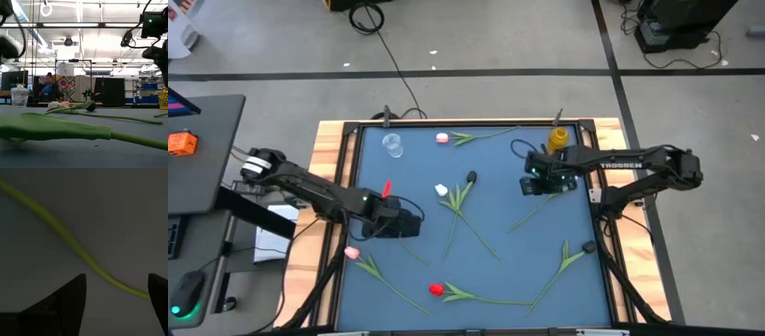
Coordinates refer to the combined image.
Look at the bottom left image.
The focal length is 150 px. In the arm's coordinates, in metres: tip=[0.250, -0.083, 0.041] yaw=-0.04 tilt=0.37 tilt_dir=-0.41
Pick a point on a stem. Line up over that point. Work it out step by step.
Stem: at (48, 220)
Where the gripper would land: (99, 253)
Error right in the picture ~ -0.041 m
Error up in the picture ~ 0.036 m
Picture right, in the arm's axes = (cos(yaw), sin(yaw)) = (cos(-0.04), sin(-0.04)) = (0.999, -0.040)
Picture up, in the arm's axes = (-sin(yaw), cos(yaw)) = (0.040, 0.999)
Move = error right * picture right + error up * picture up = -0.041 * (0.999, -0.040) + 0.036 * (0.040, 0.999) = (-0.040, 0.038) m
Goal = tip + move = (0.250, -0.083) + (-0.040, 0.038) = (0.210, -0.045) m
Length of the move = sqrt((-0.040)**2 + 0.038**2) = 0.055 m
Already lined up (within 0.02 m)? 0.055 >= 0.02, so no
